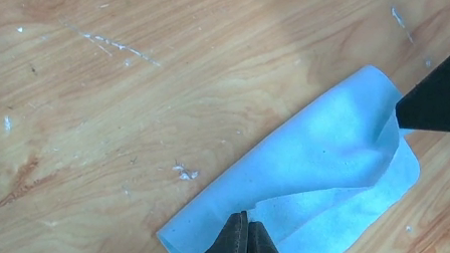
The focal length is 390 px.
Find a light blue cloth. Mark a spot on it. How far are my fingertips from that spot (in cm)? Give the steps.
Where the fingertips would meet: at (247, 229), depth ~ 14.9 cm
Light blue cloth: at (338, 164), depth ~ 19.0 cm
Forward = object depth - fingertip depth = 19.0 - 14.9 = 4.1 cm
Right of the fingertips ~ 4.4 cm
Down from the fingertips ~ -2.6 cm
Total distance = sqrt(forward**2 + right**2 + down**2) = sqrt(4.1**2 + 4.4**2 + (-2.6)**2) = 6.6 cm
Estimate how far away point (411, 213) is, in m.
0.216
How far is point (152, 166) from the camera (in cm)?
17.2
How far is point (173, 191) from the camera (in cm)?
17.3
